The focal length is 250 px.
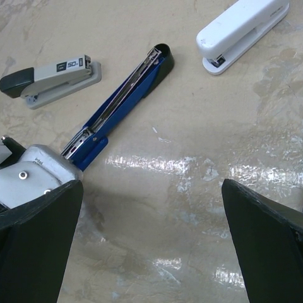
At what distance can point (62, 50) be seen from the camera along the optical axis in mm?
416

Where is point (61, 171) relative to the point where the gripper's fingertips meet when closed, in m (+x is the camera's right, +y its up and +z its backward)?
(-0.060, 0.006, -0.017)

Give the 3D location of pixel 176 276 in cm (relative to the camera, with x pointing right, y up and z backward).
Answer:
(2.7, -13.3, -26.1)

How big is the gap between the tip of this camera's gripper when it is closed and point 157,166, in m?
0.148

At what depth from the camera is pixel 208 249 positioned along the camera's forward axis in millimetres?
253

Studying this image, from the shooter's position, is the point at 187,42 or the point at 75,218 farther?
the point at 187,42

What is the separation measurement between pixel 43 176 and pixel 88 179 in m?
0.176

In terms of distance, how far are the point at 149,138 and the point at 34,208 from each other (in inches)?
8.65

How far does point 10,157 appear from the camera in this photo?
6.48 inches

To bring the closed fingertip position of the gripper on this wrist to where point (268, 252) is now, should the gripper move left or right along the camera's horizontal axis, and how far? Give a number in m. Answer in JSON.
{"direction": "right", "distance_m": 0.043}

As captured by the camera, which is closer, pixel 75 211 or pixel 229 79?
pixel 75 211

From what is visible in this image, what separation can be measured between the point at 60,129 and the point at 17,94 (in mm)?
82

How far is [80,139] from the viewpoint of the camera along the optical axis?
1.059 ft

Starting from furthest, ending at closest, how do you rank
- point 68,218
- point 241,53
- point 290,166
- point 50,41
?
point 50,41, point 241,53, point 290,166, point 68,218

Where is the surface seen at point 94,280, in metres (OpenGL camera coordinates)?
(-0.070, -0.158, -0.302)

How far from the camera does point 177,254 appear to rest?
10.43 inches

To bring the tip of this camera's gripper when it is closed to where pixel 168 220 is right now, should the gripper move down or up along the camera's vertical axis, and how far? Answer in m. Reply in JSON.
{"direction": "down", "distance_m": 0.057}

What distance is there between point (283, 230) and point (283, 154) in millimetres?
185

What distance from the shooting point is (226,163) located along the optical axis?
0.262 m

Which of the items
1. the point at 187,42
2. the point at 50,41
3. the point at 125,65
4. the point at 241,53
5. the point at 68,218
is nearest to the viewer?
the point at 68,218

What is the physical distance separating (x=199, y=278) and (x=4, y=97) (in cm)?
44.8

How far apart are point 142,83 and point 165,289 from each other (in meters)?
0.235

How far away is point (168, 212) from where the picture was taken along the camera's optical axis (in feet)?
0.915

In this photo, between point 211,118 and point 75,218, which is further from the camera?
point 211,118

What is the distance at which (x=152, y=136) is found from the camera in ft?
1.011

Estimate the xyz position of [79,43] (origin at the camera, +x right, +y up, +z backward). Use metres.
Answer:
(-0.117, 0.175, -0.401)

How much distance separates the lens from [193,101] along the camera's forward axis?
0.294 m
